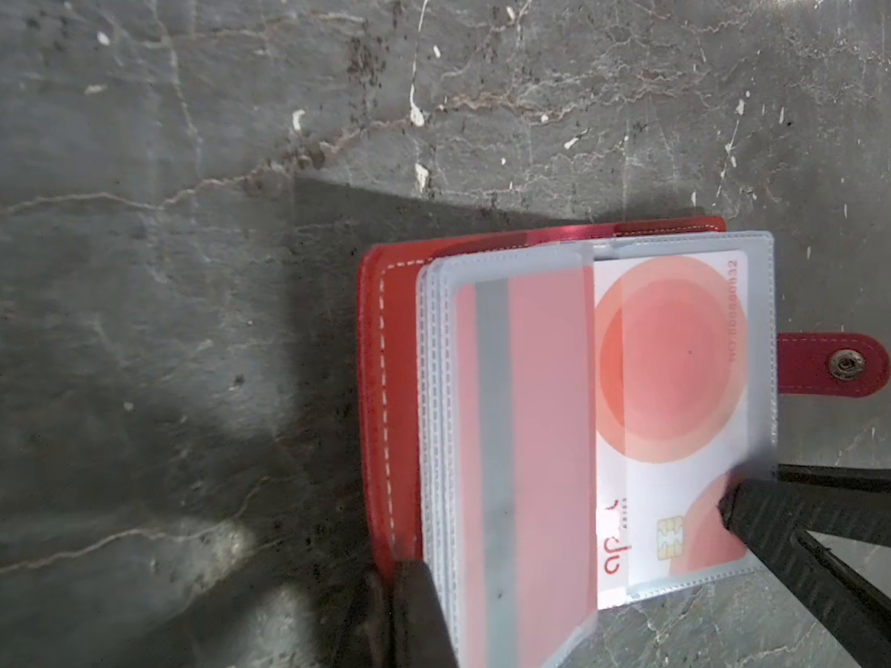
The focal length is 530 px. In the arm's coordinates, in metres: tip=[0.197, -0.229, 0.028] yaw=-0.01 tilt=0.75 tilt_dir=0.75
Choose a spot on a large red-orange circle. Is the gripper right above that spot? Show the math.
Large red-orange circle: at (670, 319)
Spot straight below the gripper: (339, 568)
Error right in the picture ≈ 0.089 m
Error up in the picture ≈ 0.048 m
Picture right, in the arm's axes = (cos(yaw), sin(yaw)) = (cos(-0.01), sin(-0.01)) = (1.000, -0.010)
Picture up, in the arm's axes = (-sin(yaw), cos(yaw)) = (0.010, 1.000)
Move = error right × picture right + error up × picture up = 0.089 × (1.000, -0.010) + 0.048 × (0.010, 1.000) = (0.089, 0.047) m
New position = tip + move = (0.197, -0.229) + (0.089, 0.047) = (0.286, -0.182) m
Length of the move = √(0.089² + 0.047²) = 0.101 m
Lined up (within 0.02 m)? 0.101 ≥ 0.02, so no
